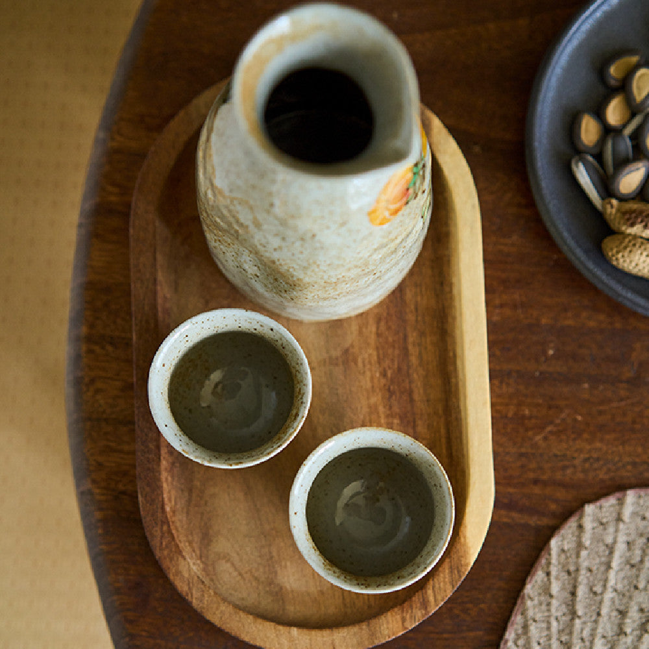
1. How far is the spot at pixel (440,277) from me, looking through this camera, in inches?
12.7
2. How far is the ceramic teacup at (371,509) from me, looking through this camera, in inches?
12.1
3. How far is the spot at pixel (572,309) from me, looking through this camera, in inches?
13.1
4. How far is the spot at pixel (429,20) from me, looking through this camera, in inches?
12.9
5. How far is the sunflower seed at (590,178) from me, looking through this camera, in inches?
12.6
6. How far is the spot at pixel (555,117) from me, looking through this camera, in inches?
12.8
